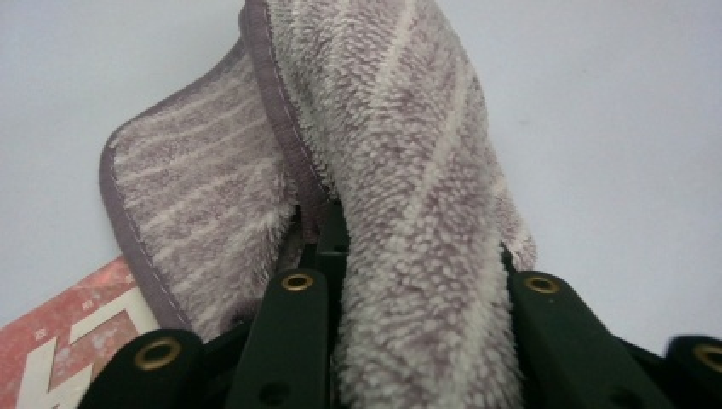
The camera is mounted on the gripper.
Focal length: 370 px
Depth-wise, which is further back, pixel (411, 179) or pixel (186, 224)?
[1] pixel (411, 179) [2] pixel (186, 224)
2
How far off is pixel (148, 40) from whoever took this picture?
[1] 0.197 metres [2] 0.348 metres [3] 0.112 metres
1
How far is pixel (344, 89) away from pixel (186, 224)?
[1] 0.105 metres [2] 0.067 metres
2
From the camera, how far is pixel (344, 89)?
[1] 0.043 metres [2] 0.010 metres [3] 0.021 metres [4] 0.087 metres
4
